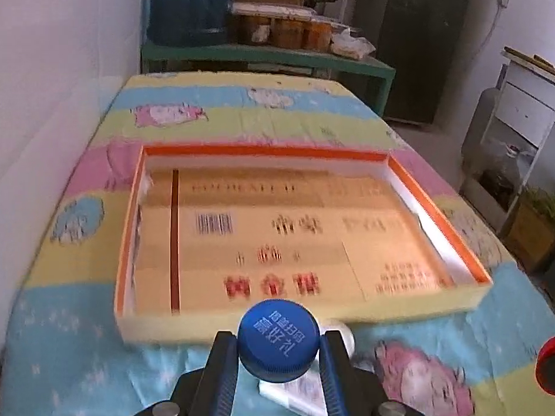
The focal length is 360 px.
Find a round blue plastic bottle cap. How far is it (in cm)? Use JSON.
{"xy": [279, 337], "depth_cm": 11.9}
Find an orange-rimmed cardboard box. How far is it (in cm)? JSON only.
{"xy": [226, 226], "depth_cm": 31.8}
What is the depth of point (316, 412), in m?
0.201
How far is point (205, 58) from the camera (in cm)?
94.7
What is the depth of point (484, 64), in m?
1.822
